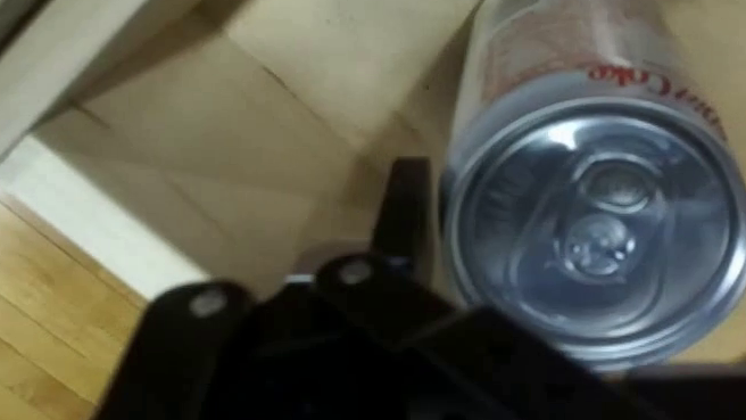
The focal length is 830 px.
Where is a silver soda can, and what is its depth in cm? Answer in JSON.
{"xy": [596, 199], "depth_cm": 14.8}
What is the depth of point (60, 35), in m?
0.137
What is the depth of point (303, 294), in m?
0.118
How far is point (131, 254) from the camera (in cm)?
16.6
